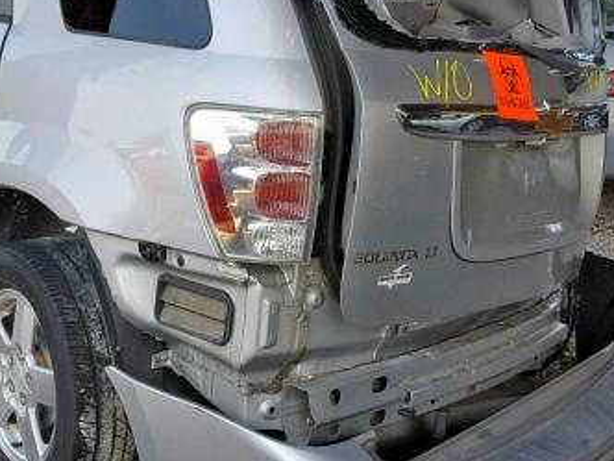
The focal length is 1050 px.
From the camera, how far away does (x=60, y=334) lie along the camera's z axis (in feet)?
8.04

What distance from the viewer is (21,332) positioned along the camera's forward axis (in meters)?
2.69

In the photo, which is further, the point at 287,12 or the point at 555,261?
the point at 555,261

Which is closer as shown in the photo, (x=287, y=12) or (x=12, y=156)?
(x=287, y=12)

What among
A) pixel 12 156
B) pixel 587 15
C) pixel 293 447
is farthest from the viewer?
pixel 587 15

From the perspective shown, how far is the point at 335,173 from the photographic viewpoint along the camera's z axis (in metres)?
2.20

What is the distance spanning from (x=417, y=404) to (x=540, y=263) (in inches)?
20.9

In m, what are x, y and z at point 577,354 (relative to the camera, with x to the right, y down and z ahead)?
(0.83, 0.38, 3.35)

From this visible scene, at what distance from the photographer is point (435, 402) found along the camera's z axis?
2589 mm

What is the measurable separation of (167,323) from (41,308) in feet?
1.24

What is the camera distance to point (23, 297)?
2636 millimetres

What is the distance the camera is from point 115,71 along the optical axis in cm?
238

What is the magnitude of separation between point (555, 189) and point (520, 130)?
0.96ft

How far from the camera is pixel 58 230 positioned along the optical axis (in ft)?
9.32

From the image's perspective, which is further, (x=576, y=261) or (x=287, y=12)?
(x=576, y=261)

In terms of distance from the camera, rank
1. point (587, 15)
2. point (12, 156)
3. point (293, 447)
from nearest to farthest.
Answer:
point (293, 447)
point (12, 156)
point (587, 15)

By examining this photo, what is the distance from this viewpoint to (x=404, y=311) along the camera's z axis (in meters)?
2.38

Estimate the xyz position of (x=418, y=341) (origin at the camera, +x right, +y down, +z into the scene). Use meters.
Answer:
(0.27, 0.26, 2.56)

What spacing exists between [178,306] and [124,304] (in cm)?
15

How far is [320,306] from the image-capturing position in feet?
7.42

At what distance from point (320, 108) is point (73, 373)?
867 millimetres

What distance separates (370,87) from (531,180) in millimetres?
649

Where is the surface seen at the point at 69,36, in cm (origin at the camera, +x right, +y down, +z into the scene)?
(-59, -48, 256)
